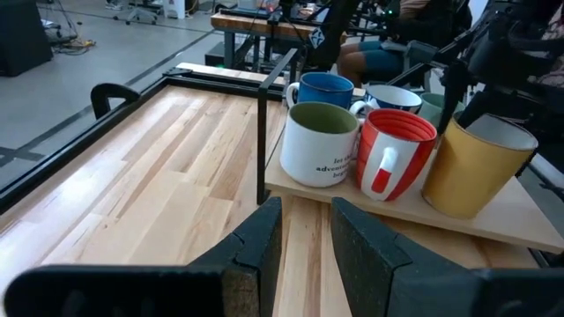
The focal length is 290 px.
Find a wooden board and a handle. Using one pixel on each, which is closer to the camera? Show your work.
Wooden board: pixel (512, 221), depth ≈ 38.7 cm
Handle: pixel (389, 162), depth ≈ 32.1 cm
Compare the depths: 32.1 < 38.7
Closer to the camera: handle
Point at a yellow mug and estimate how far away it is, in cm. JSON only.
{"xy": [485, 151], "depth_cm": 32.4}
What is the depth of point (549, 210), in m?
1.889
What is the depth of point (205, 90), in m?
0.742
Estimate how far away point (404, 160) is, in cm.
33.3
